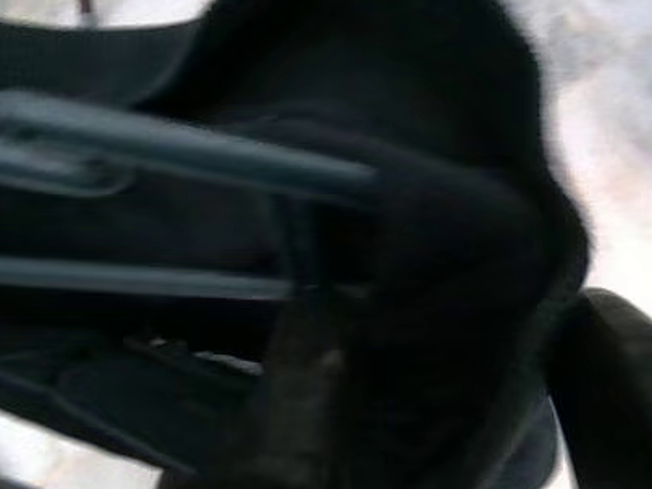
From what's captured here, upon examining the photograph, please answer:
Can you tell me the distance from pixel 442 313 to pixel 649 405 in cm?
2.7

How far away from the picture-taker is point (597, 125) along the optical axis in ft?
2.424

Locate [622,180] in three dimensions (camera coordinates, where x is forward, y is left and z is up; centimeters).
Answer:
(71.0, -33.0, 7.1)

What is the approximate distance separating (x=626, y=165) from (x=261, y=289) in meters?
0.710

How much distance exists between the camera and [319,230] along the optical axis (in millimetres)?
90

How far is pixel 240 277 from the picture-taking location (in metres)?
0.105

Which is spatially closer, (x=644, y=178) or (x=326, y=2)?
(x=326, y=2)

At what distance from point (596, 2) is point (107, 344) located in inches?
32.82

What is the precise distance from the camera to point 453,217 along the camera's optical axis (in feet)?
0.255

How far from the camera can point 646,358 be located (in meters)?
0.069

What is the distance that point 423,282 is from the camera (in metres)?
0.082

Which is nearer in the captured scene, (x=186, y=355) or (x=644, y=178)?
(x=186, y=355)

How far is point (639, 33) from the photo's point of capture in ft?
2.530

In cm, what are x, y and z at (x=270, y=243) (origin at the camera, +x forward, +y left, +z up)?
(9.6, 0.8, 0.0)

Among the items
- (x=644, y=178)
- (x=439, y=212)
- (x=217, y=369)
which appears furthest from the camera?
(x=644, y=178)

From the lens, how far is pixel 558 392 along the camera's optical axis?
0.084 metres

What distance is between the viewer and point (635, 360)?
0.069 m

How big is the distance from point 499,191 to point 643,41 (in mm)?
812

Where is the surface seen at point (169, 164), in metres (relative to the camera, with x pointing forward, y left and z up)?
(0.075, 0.018, 0.009)

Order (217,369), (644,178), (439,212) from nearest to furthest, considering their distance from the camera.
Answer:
(439,212) → (217,369) → (644,178)

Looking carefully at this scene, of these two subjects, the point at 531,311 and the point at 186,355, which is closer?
the point at 531,311

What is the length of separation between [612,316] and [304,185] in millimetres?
40

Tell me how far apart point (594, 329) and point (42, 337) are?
0.331 feet
